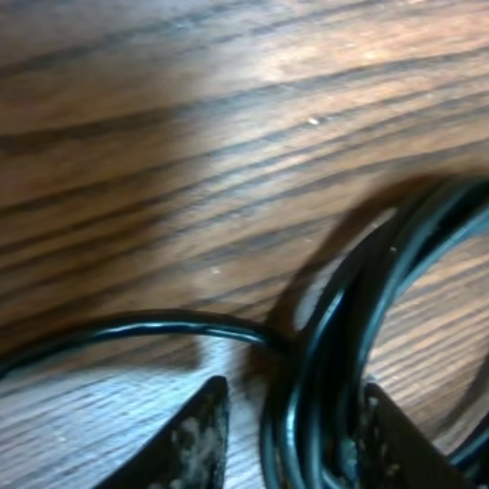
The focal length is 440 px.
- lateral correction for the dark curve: right
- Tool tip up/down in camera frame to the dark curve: up
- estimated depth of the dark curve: 11.2 cm
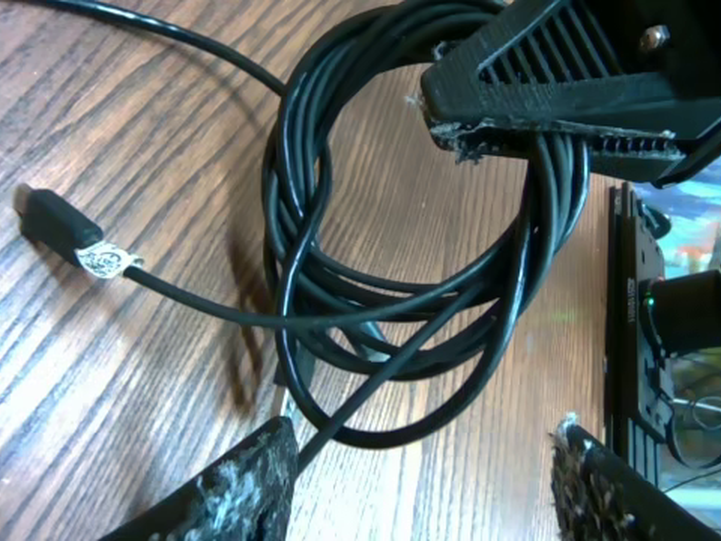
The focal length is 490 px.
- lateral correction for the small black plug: left
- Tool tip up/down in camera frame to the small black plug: up
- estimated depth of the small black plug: 13.0 cm
